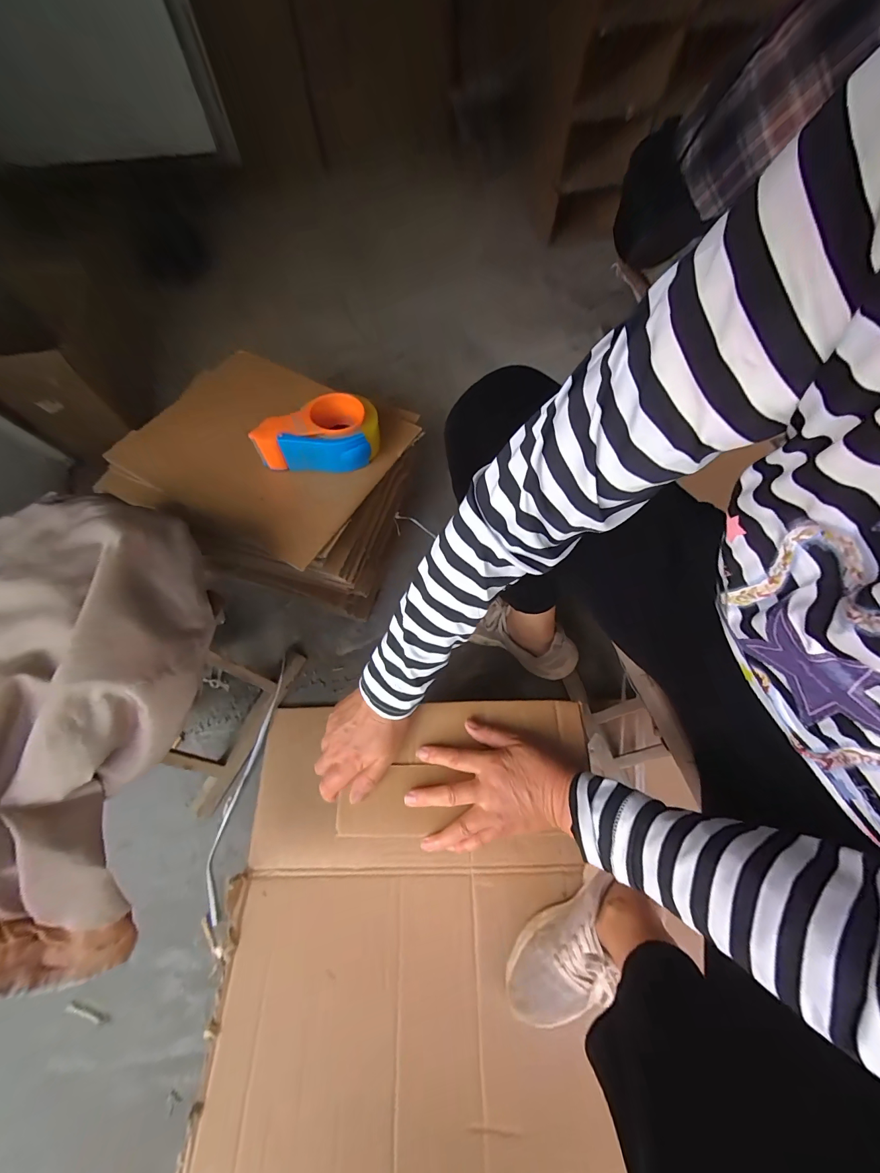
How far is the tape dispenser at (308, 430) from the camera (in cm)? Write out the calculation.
Edge pixels: (248, 433), (379, 432)
Physical size ≈ 19.4 cm
Apparent size = √((379 - 248)² + (433 - 432)²) = 131 px
Focal length ≈ 380 px
Distance = focal length × physical size / apparent size = 380 × 19.4 / 131 = 56.3 cm
